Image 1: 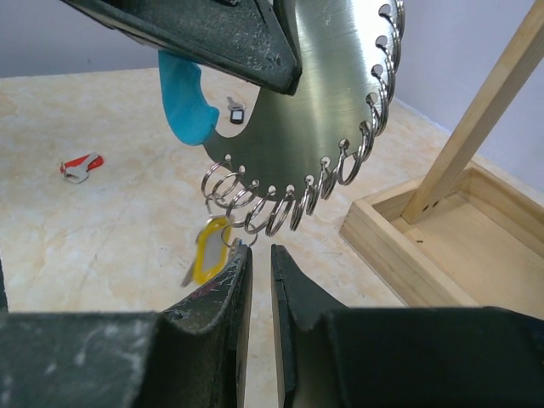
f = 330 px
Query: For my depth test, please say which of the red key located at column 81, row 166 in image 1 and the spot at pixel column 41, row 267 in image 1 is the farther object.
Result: The red key located at column 81, row 166 in image 1
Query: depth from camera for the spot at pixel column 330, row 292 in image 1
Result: 325 mm
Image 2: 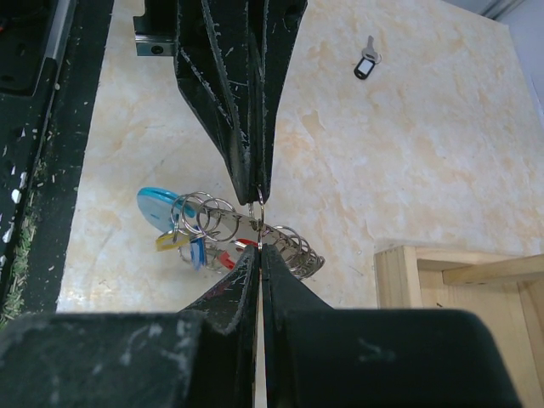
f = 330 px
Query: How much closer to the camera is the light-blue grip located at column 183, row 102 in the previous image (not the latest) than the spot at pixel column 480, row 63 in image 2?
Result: 434 mm
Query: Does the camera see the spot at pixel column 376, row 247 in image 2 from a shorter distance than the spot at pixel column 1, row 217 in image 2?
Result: Nope
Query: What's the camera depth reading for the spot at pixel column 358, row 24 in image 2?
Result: 506 mm
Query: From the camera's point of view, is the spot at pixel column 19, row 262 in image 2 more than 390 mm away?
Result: Nope
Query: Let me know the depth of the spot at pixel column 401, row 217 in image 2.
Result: 415 mm
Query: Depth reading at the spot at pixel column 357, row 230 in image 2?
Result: 386 mm
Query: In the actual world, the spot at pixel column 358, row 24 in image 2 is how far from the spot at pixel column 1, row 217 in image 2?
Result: 514 mm
